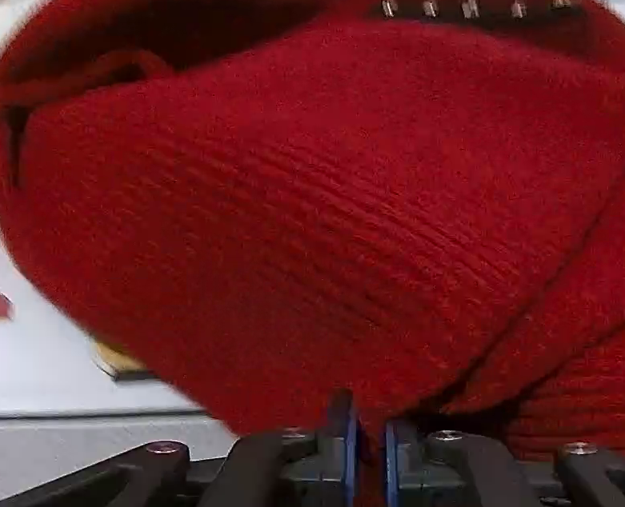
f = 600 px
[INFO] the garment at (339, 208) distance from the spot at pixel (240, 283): 43 millimetres.
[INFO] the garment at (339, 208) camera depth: 178 millimetres.
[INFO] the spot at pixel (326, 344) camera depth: 173 millimetres.
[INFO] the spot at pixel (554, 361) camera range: 143 millimetres.
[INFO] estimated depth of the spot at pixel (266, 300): 189 millimetres.
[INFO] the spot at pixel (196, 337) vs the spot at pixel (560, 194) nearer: The spot at pixel (560, 194).
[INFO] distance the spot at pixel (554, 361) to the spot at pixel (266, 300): 90 millimetres.
